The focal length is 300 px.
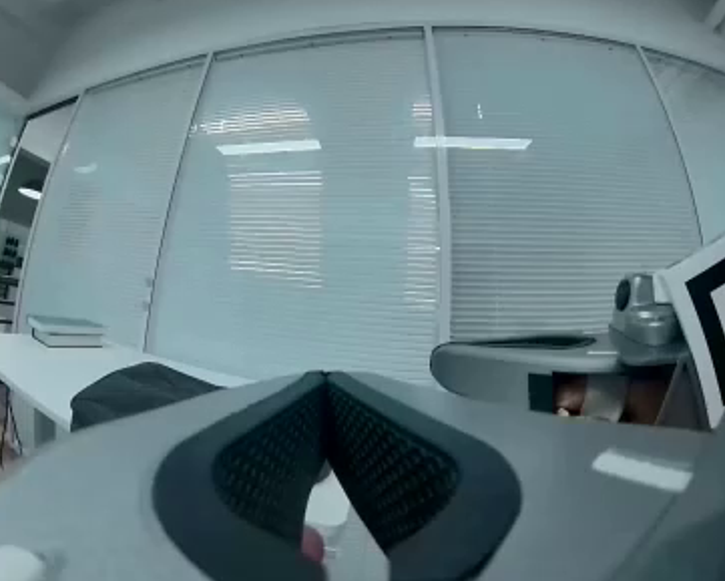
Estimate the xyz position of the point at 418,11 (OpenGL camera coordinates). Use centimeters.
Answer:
(31.9, 132.0, -107.7)

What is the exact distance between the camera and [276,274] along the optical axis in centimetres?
104.9

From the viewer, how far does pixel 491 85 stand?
102.3 centimetres

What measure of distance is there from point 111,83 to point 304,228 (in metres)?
1.742

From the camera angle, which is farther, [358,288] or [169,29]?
[169,29]

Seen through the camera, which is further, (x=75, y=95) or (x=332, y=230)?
(x=75, y=95)

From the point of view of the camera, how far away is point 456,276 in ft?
3.232

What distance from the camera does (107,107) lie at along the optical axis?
122.4cm

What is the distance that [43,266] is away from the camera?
3.818 feet

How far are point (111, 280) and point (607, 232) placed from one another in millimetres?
2027

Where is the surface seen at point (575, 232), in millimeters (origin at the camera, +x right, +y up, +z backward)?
(755, 174, -959)

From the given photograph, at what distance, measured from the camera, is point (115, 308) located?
108.7cm

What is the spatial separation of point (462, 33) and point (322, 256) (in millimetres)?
1206

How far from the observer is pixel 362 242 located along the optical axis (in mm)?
1032

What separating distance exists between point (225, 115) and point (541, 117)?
1357mm

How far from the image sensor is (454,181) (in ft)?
3.304

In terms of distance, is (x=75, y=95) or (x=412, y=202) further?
(x=75, y=95)
